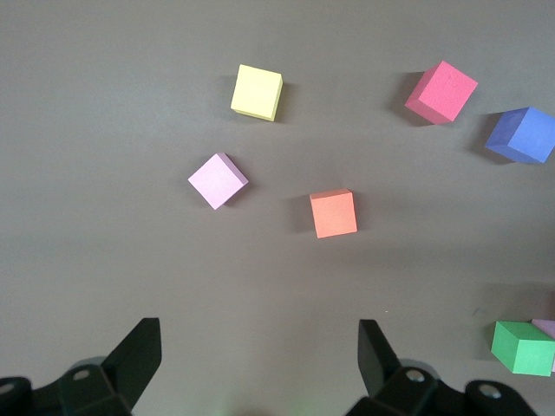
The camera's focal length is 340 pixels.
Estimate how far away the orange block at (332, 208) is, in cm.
50.2
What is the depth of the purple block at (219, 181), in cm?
49.0
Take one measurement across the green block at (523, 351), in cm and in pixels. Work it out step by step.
Real size ≈ 8.5 cm
Edge pixels: (521, 372), (526, 323)
Apparent size = √((526 - 521)² + (372 - 323)²) = 49 px
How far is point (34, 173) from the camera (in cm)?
57.1
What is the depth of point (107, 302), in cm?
61.0
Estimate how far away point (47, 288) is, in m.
0.61
